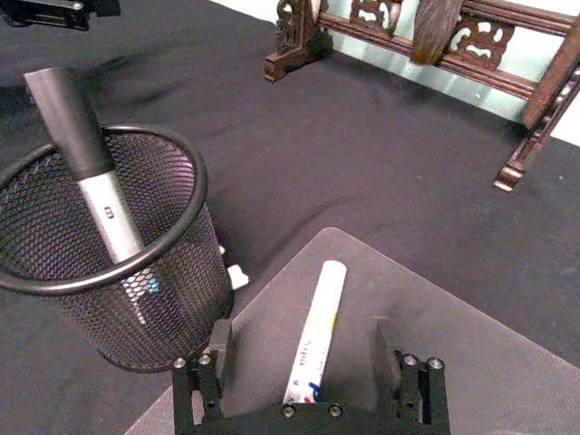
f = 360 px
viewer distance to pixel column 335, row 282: 8 inches
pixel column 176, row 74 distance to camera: 15 inches
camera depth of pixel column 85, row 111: 6 inches
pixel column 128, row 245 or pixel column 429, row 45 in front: Pixel column 128, row 245
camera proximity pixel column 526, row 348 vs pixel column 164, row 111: Pixel column 526, row 348
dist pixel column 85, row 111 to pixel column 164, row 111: 8 inches
